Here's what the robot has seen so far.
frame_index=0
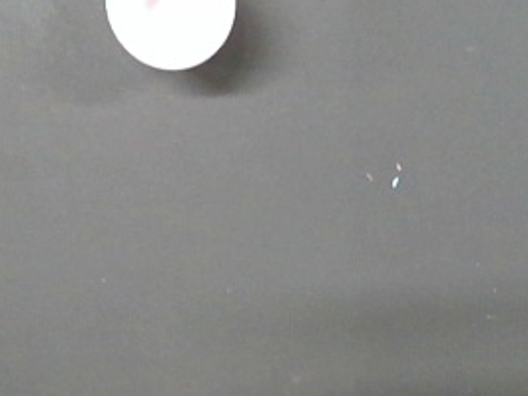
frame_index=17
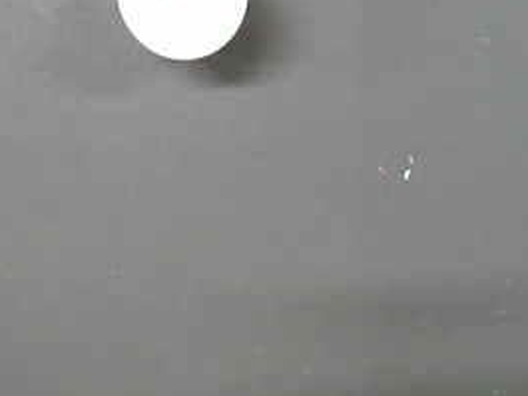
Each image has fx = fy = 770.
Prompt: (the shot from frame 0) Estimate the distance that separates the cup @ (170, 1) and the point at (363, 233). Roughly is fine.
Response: 210mm

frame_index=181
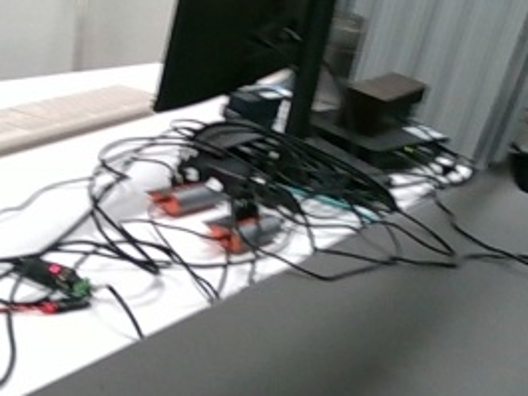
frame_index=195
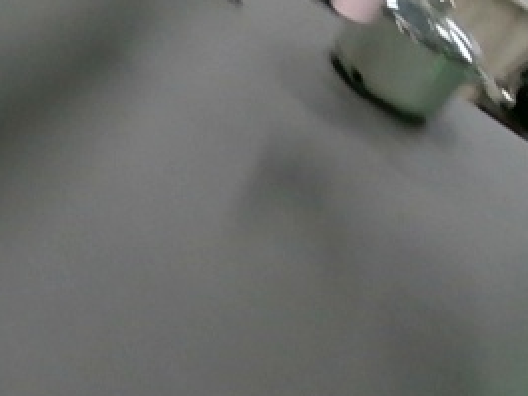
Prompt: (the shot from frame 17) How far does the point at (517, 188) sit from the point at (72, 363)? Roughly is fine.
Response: 353mm

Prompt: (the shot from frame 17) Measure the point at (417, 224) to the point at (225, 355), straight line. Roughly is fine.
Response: 172mm

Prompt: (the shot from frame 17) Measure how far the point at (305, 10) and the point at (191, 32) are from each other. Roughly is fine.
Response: 80mm

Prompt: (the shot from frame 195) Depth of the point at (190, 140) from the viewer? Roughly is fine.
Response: 966mm

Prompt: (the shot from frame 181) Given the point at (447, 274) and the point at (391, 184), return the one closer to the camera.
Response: the point at (447, 274)

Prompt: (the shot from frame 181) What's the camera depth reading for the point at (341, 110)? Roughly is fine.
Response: 1401mm

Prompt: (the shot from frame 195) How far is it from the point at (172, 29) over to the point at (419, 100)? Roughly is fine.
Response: 464mm

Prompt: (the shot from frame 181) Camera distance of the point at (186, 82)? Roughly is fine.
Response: 1005mm

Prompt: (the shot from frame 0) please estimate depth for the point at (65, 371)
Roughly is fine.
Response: 576mm

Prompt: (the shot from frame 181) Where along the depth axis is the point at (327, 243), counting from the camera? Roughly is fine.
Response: 1072mm

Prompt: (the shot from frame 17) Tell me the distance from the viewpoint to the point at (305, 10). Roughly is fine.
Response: 546mm

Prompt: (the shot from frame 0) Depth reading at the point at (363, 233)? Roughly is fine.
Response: 568mm

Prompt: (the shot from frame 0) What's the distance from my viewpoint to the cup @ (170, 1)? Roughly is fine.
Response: 538mm

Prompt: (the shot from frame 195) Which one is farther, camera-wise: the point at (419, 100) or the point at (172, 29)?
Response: the point at (419, 100)

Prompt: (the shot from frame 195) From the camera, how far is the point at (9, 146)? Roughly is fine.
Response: 770mm

